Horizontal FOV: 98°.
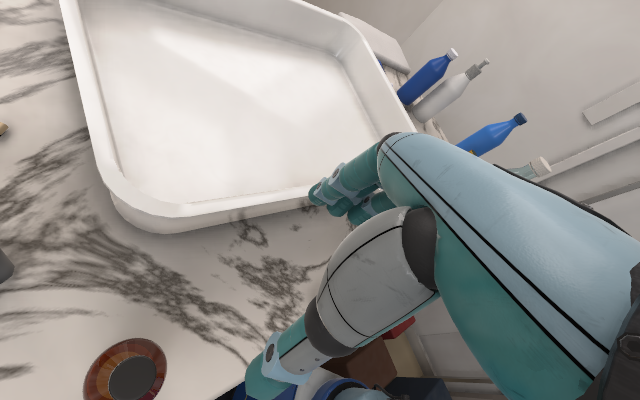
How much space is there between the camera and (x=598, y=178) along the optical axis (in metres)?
1.022

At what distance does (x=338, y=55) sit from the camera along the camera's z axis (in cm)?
79.1

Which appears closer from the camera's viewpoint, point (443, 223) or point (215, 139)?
point (443, 223)

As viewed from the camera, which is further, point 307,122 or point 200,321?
point 307,122

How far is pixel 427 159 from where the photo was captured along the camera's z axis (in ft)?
0.332

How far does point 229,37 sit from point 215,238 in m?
0.434

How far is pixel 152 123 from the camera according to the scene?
0.402 m

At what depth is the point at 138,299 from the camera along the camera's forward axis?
12.27 inches

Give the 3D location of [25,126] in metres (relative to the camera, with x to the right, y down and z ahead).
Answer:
(-0.338, -0.084, 0.322)

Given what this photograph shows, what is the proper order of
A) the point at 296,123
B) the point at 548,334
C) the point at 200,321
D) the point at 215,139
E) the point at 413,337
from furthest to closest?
the point at 413,337 > the point at 296,123 > the point at 215,139 > the point at 200,321 > the point at 548,334

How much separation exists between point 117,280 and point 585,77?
1.469 metres

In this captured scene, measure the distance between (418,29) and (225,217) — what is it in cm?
151.3

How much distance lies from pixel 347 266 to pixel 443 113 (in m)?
1.501

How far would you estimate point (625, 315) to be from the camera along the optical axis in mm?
46

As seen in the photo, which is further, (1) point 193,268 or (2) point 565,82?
(2) point 565,82

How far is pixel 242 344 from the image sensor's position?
351 mm

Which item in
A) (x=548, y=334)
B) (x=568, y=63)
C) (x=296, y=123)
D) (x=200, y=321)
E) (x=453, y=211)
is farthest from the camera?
(x=568, y=63)

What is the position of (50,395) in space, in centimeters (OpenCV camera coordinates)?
(-23.7, 17.2, 24.7)

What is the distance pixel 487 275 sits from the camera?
0.203ft

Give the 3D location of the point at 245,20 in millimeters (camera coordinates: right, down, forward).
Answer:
(-161, -387, 605)

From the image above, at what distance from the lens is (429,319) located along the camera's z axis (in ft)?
5.304

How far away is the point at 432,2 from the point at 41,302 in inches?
67.81

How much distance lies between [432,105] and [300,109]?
0.512 metres
